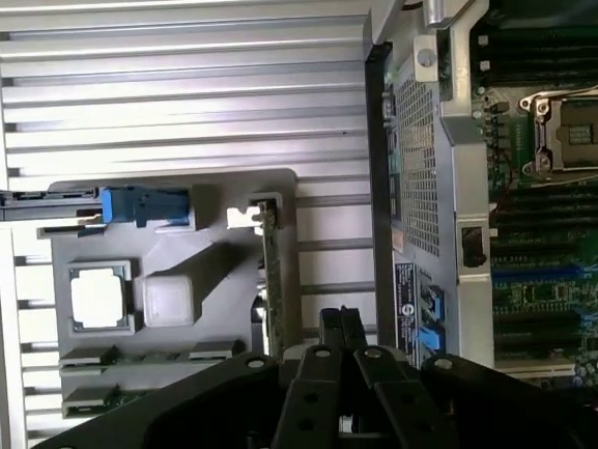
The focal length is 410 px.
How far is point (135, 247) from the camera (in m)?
0.356
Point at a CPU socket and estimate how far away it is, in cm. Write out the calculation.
Position in the image: (582, 124)
Edge pixels: (577, 89), (584, 170)
Size in the image = √((584 − 577)² + (170 − 89)²) = 81 px
Physical size ≈ 6.9 cm
Distance from the camera = focal length × physical size / size in the image = 410 × 6.9 / 81 = 34.9 cm
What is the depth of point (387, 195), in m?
0.348
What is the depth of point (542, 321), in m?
0.350
